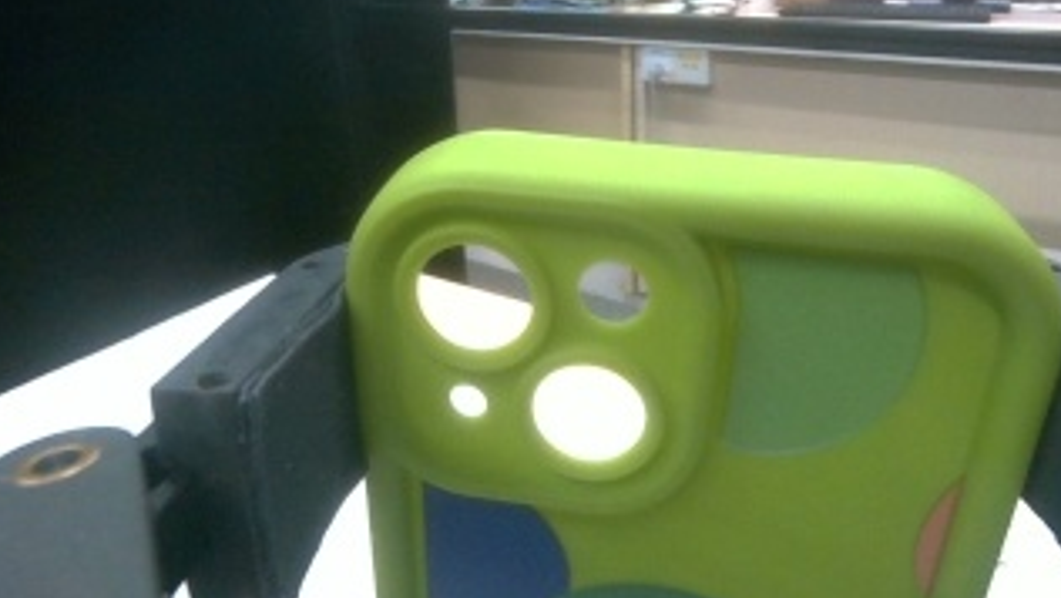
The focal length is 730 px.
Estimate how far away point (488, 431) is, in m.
0.07
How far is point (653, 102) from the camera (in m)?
1.76
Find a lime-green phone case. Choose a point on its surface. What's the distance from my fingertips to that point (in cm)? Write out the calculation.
Where the fingertips would meet: at (661, 272), depth ≈ 11.2 cm
Lime-green phone case: at (810, 398), depth ≈ 7.1 cm
Forward = object depth − fingertip depth = 7.1 − 11.2 = -4.1 cm
Right of the fingertips ≈ 1.1 cm
Down from the fingertips ≈ 1.0 cm
Total distance = √(forward² + right² + down²) = √((-4.1)² + 1.1² + 1.0²) = 4.4 cm
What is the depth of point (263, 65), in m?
1.43
